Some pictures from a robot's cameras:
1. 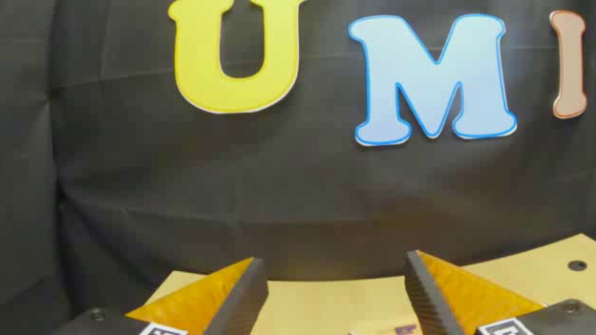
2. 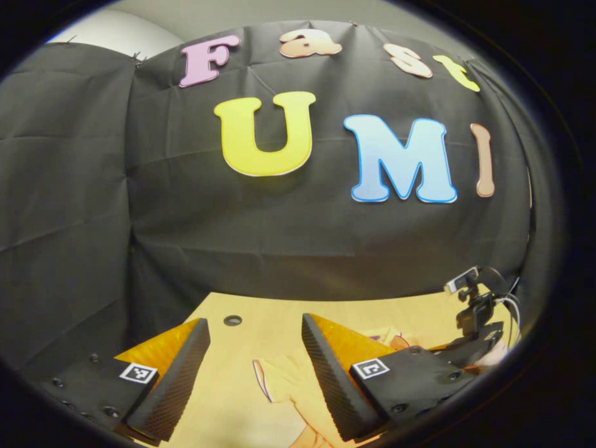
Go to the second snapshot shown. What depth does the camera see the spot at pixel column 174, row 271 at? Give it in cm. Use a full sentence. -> The distance between the lens and the spot at pixel column 174, row 271 is 79.7 centimeters.
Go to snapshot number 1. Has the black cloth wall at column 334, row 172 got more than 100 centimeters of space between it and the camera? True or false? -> False
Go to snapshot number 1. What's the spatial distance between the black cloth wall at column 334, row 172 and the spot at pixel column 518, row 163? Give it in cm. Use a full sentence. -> Between the black cloth wall at column 334, row 172 and the spot at pixel column 518, row 163, the distance is 51.0 centimeters.
